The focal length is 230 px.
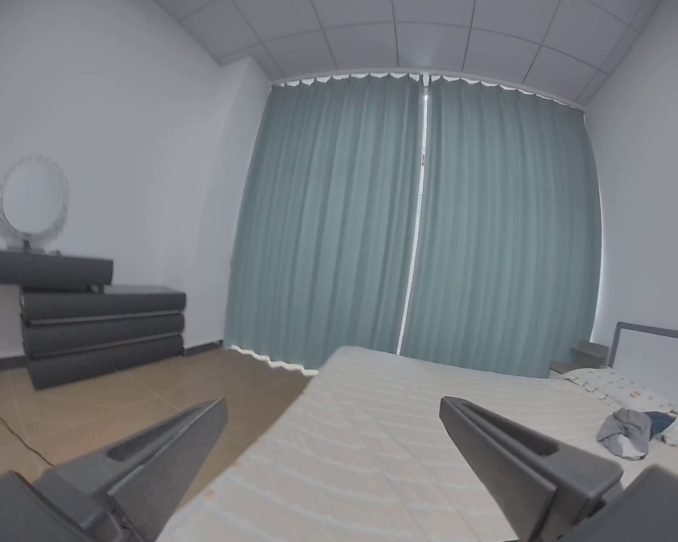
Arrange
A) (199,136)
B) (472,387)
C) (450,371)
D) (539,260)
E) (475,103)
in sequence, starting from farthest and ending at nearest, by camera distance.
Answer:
(199,136) > (475,103) > (539,260) > (450,371) > (472,387)

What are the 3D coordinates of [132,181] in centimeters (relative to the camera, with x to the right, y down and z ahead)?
(-162.8, -75.2, 139.6)

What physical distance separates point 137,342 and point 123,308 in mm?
279

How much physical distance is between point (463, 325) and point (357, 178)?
1.46 m

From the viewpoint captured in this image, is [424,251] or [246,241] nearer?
[424,251]

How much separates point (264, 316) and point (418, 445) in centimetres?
176.8

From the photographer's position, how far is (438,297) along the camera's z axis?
1.67 m

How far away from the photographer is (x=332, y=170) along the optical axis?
1.98 m

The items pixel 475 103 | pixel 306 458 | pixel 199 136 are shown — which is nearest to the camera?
pixel 306 458

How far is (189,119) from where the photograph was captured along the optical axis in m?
1.76

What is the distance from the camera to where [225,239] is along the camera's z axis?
6.749 feet

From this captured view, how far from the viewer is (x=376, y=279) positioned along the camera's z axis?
5.929 feet

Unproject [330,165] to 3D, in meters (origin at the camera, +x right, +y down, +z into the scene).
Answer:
(-0.070, -0.944, 1.986)

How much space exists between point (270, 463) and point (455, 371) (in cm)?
123.4

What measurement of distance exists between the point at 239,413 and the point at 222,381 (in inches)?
16.26

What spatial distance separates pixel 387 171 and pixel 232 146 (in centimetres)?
144.1

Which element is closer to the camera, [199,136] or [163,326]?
[163,326]

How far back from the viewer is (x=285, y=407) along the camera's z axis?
1290 millimetres

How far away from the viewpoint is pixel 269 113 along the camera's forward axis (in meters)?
2.23

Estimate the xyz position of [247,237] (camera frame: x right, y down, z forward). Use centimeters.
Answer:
(-87.6, -32.7, 213.5)

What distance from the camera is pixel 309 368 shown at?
1.88 meters

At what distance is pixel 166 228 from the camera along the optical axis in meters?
1.79

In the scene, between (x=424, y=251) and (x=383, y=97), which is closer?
(x=424, y=251)
